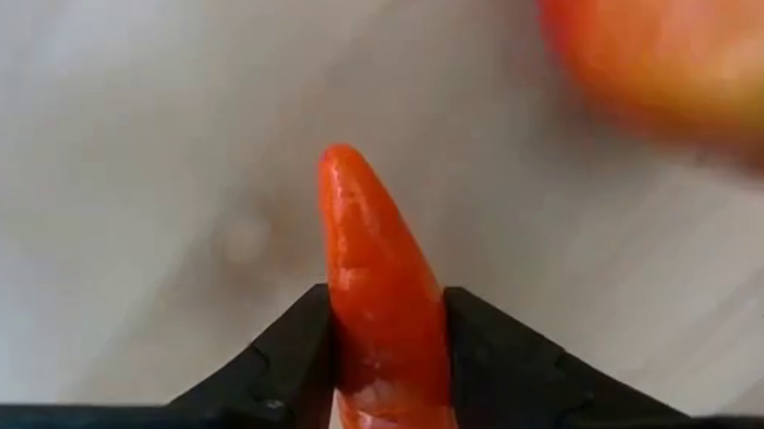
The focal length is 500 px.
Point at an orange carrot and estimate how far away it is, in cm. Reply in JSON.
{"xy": [380, 309], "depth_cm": 9.0}
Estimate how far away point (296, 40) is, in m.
0.10
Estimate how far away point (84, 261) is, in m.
0.12
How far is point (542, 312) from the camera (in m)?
0.15
